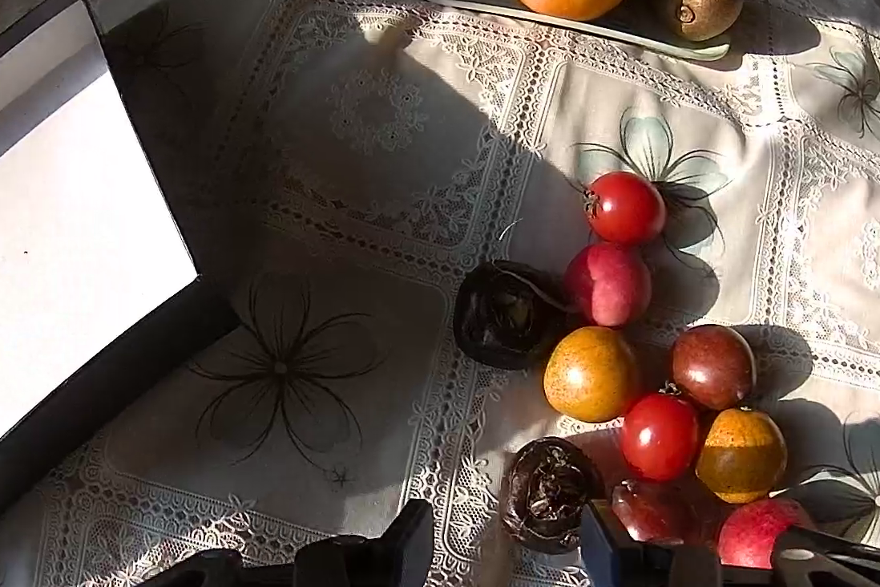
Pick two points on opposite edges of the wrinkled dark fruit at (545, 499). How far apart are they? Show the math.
Actual size: about 4.1 cm
Opposite edges: (523, 543), (574, 444)
Size in pixels = sqrt((574 - 523)^2 + (543 - 444)^2) = 111 px
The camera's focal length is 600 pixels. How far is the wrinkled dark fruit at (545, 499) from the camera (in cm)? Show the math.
Distance = focal length * actual size / size in pixels = 600 * 4.1 / 111 = 22.2 cm
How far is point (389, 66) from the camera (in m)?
0.24
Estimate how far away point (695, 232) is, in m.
0.25
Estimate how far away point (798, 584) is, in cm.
8.1
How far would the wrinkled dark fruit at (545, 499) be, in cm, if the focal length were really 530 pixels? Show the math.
Distance = focal length * actual size / size in pixels = 530 * 4.1 / 111 = 19.6 cm
